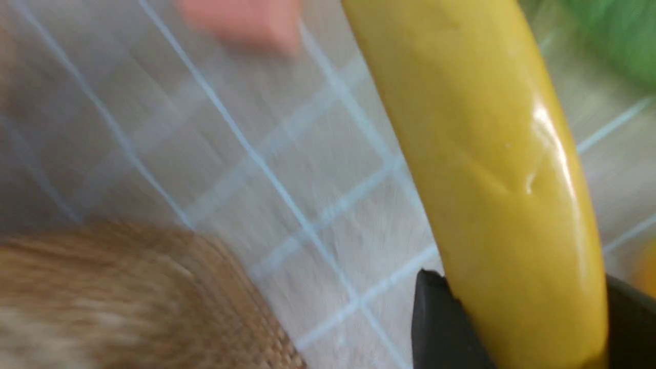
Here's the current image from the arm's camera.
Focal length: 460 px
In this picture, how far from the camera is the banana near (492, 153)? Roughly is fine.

I'd estimate 9 cm.

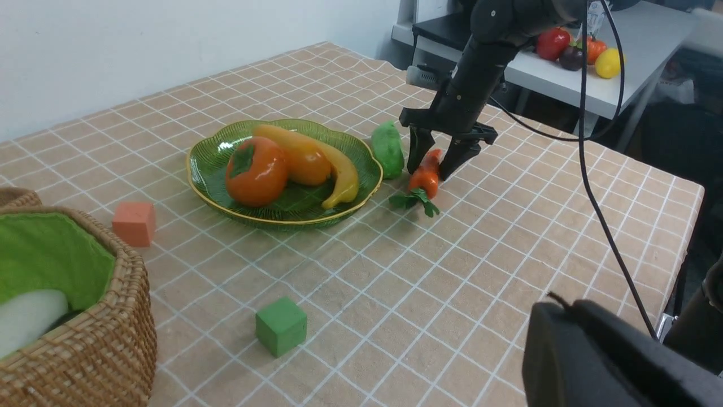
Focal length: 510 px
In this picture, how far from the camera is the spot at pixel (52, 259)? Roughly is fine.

I'd estimate 44 cm.

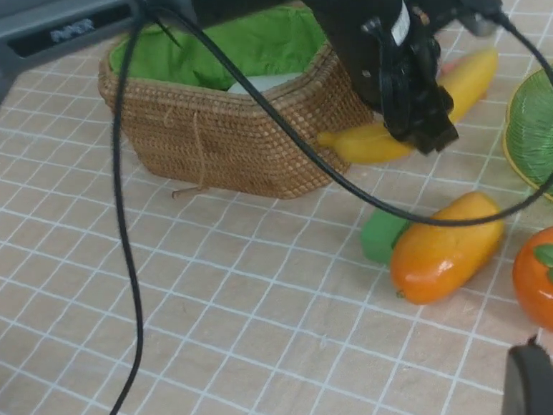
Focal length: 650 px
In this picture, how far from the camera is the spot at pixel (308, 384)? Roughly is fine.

I'd estimate 52 cm.

